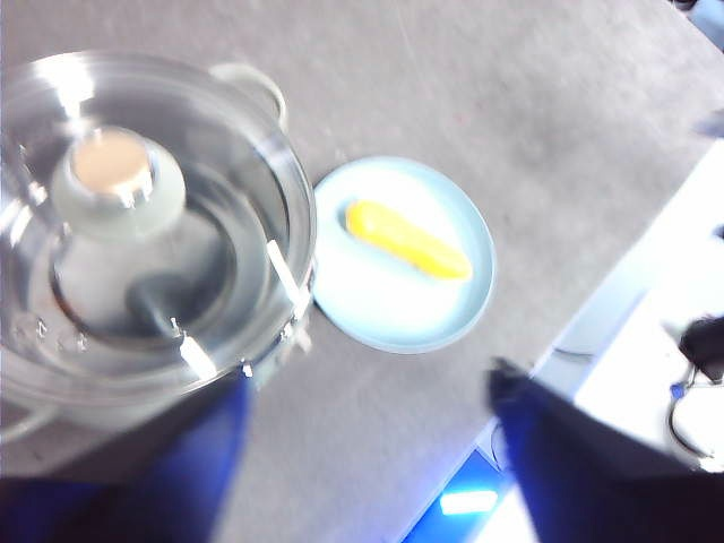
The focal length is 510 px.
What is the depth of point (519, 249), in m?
0.558
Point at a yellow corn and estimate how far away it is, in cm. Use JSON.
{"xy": [407, 238], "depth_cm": 49.1}
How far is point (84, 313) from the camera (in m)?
0.379
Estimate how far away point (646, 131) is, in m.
0.670
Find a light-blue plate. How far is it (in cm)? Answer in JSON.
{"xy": [373, 304], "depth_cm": 48.8}
